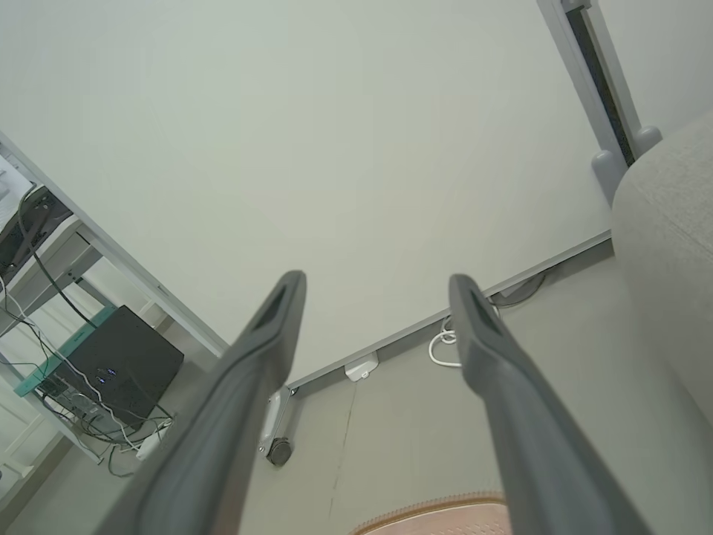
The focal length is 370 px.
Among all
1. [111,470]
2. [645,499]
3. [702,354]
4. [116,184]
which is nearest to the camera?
[702,354]

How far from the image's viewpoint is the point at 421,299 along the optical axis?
0.847 metres

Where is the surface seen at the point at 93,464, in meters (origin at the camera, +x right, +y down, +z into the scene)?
(-1.283, 0.963, 1.800)

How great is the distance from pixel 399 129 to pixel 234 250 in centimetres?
44.9

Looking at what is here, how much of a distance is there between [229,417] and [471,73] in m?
0.667

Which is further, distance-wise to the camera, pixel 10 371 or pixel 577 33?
pixel 10 371

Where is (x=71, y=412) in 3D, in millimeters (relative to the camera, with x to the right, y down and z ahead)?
(-1260, 639, 1638)

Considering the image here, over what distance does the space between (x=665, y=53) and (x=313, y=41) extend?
0.575m

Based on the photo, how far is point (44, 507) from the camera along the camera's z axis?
1.793m

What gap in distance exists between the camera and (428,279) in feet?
2.673

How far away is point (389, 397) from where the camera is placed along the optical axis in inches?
34.40

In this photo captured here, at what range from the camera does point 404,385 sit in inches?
34.28

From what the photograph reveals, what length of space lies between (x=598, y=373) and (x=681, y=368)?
0.879ft

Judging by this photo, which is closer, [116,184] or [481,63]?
[481,63]

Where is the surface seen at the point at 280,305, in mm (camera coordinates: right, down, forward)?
(-19, 9, 90)

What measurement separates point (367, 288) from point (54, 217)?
0.824m

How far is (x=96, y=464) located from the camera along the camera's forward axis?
178.1 centimetres

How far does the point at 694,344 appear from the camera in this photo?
0.280m

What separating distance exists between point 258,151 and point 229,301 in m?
0.393

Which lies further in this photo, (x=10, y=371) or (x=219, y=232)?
(x=10, y=371)

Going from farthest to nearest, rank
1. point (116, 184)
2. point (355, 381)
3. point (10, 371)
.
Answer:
point (10, 371) → point (355, 381) → point (116, 184)

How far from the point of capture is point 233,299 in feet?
3.003

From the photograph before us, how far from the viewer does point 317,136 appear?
680 millimetres
